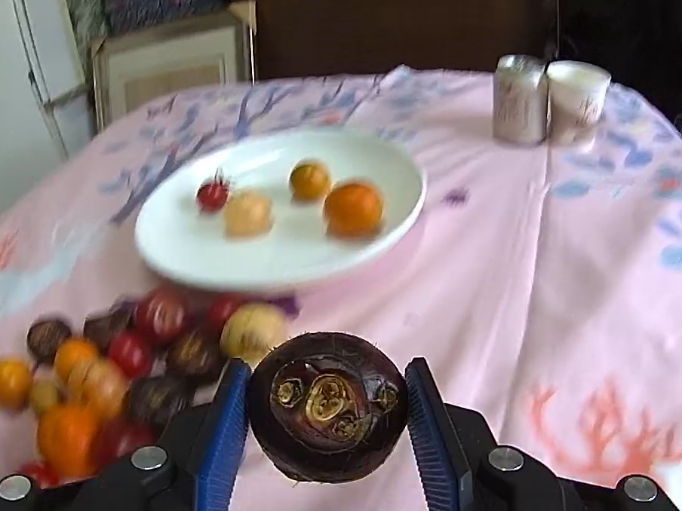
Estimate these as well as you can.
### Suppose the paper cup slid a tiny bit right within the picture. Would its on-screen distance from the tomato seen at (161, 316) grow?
Yes.

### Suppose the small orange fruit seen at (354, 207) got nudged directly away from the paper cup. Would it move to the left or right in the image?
Left.

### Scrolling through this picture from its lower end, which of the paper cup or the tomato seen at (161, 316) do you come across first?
The tomato.

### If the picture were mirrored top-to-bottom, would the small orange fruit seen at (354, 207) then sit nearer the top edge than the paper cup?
Yes.

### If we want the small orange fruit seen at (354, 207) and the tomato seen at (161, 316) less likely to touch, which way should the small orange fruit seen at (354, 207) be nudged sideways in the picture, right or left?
Right.

